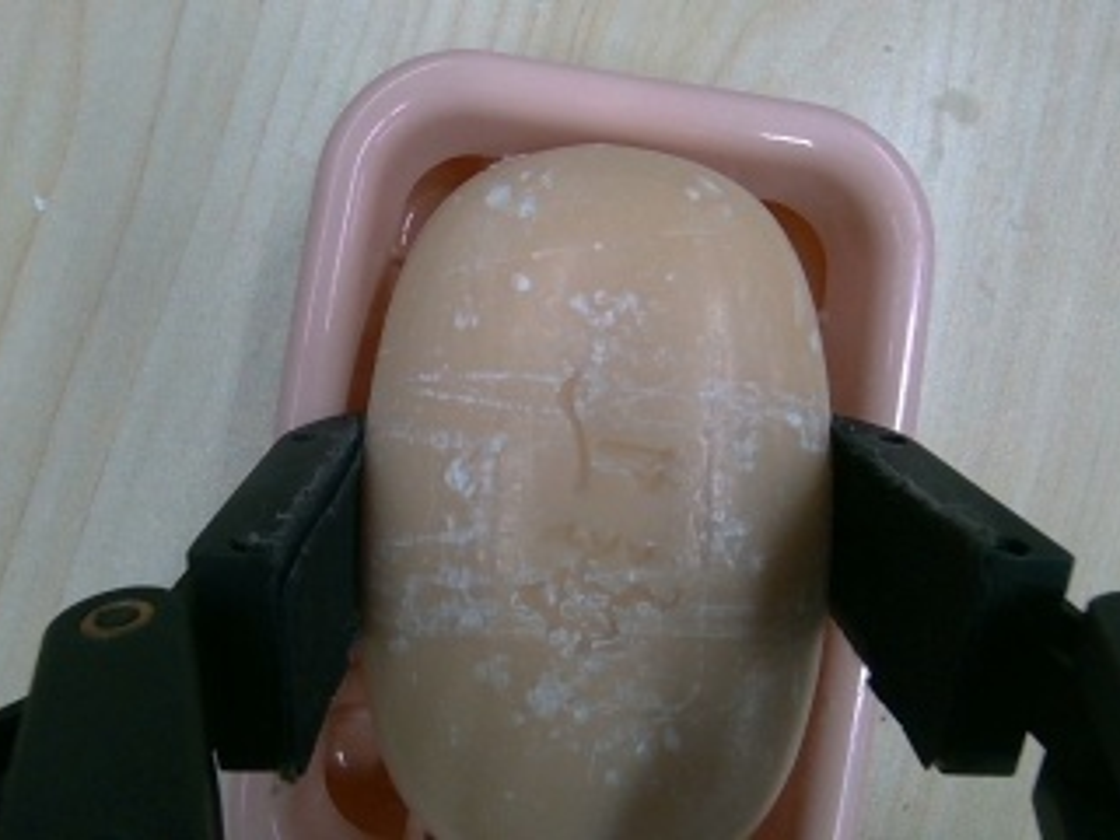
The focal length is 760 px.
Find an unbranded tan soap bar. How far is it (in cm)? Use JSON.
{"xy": [596, 516], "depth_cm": 7.6}
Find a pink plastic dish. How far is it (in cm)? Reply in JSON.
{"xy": [463, 110], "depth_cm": 10.8}
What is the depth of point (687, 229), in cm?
8.1
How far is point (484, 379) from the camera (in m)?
0.078
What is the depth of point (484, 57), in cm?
10.8
